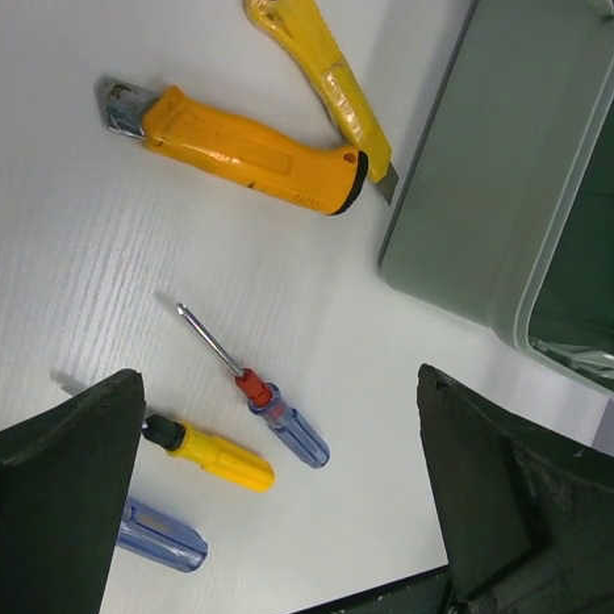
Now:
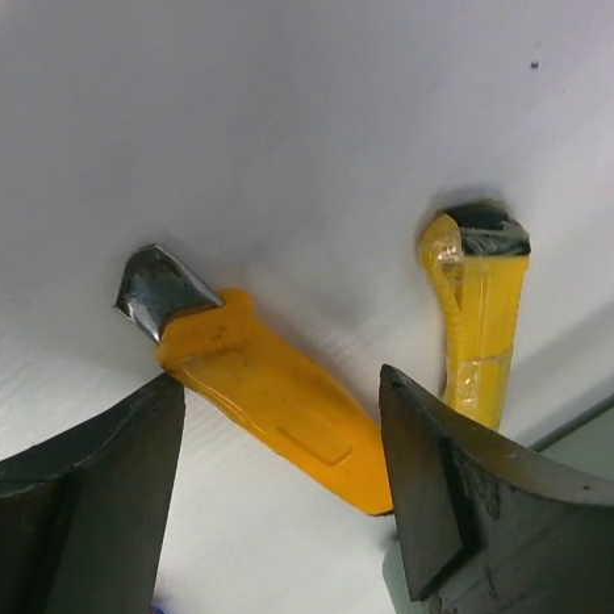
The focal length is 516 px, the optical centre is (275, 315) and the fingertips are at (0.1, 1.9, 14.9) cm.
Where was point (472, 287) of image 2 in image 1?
[291, 21]
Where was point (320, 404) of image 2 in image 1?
[254, 131]
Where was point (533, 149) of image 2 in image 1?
out of view
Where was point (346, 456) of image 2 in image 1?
[292, 165]
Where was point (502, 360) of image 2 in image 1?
[342, 64]
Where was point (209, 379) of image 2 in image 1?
[180, 137]
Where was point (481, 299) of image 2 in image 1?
[302, 27]
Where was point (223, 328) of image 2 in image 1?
[171, 103]
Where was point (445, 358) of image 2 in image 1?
[310, 84]
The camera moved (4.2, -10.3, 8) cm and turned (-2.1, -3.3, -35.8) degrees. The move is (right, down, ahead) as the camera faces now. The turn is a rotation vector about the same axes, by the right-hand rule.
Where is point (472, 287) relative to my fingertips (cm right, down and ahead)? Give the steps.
Same point in image 1: (291, 21)
Lens distortion: small
Without the rotation = (291, 21) rotated by (2.1, 3.3, 35.8) degrees = (500, 69)
Disparity in y = 69 - 287 = -218 px
Pixels from centre = 69 - 315 = -246 px
Depth = (focal length * move down - pixels from centre * move ahead) / disparity = (516 * (-10.3) - (-246) * 8) / (-218) = (-5314.8 - (-1968)) / (-218) = -3346.8 / (-218) = 15.4 cm
Right of the camera = (x - centre x) * depth / focal length = (472 - 275) * 15.4 / 516 = 5.9 cm
Down from the camera = (y - centre y) * depth / focal length = (287 - 315) * 15.4 / 516 = -0.8 cm
Offset = (right, down, depth) - fingertips = (5.9, -0.8, 15.4) - (0.1, 1.9, 14.9) = (5.8, -2.7, 0.5) cm
Between the fingers? no
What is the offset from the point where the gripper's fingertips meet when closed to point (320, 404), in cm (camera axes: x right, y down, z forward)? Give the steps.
Same point in image 1: (254, 131)
Lens distortion: small
Without the rotation = (254, 131) rotated by (2.1, 3.3, 35.8) degrees = (401, 142)
Disparity in y = 142 - 404 = -262 px
Pixels from centre = 142 - 315 = -173 px
Depth = (focal length * move down - pixels from centre * move ahead) / disparity = (516 * (-10.3) - (-173) * 8) / (-262) = (-5314.8 - (-1384)) / (-262) = -3930.8 / (-262) = 15.0 cm
Right of the camera = (x - centre x) * depth / focal length = (320 - 275) * 15.0 / 516 = 1.3 cm
Down from the camera = (y - centre y) * depth / focal length = (404 - 315) * 15.0 / 516 = 2.6 cm
Offset = (right, down, depth) - fingertips = (1.3, 2.6, 15.0) - (0.1, 1.9, 14.9) = (1.2, 0.7, 0.1) cm
Between the fingers? yes
